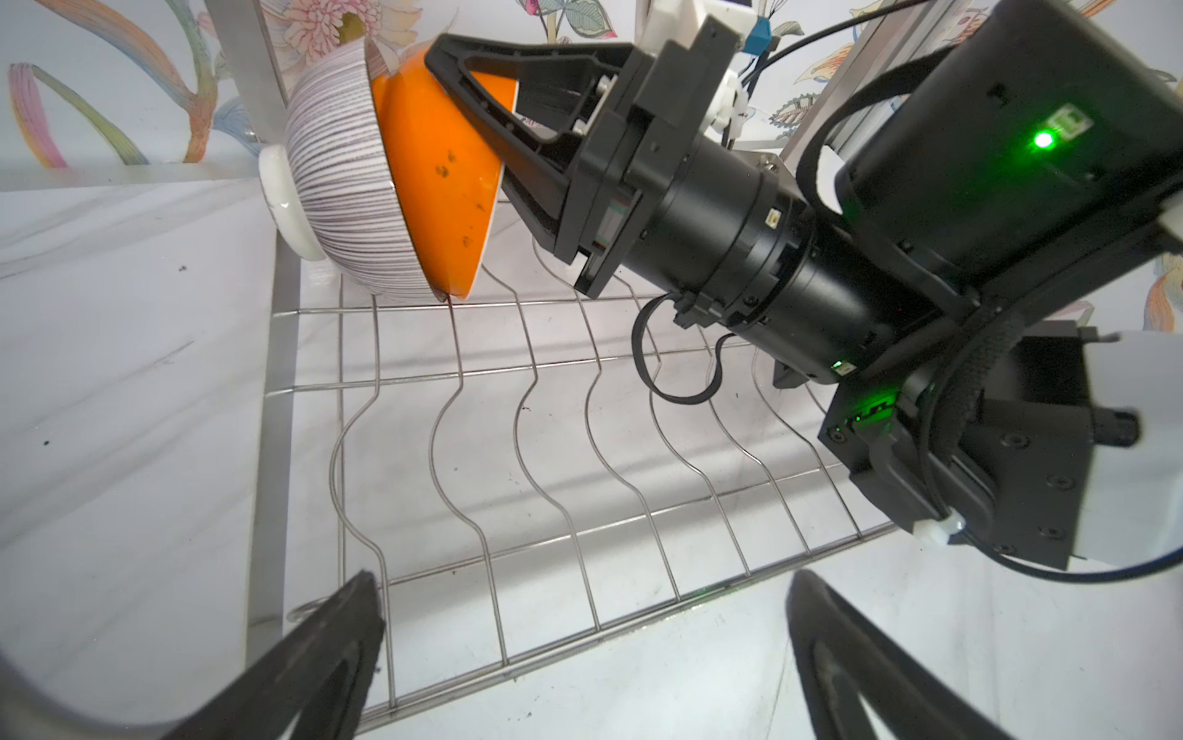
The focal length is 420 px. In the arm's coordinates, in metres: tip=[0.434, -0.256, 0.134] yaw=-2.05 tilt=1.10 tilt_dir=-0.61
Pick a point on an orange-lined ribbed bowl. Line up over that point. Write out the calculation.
Orange-lined ribbed bowl: pixel (435, 192)
Spot straight below the gripper: (512, 639)
Gap right in the image ~ -0.058 m
Gap up in the image ~ 0.136 m
Image right, in the arm's axes = (cos(yaw), sin(yaw)) = (cos(-2.05), sin(-2.05)) = (-0.461, -0.887)
Image up, in the arm's axes = (-sin(yaw), cos(yaw)) = (0.887, -0.461)
Move = gap right * image right + gap up * image up = -0.058 * (-0.461, -0.887) + 0.136 * (0.887, -0.461) = (0.147, -0.011) m
Target = tip + move = (0.434, -0.256) + (0.147, -0.011) = (0.581, -0.267) m
Length of the move = sqrt(0.147**2 + (-0.011)**2) = 0.147 m
Lined up already (within 0.02 m)? 0.147 >= 0.02, so no
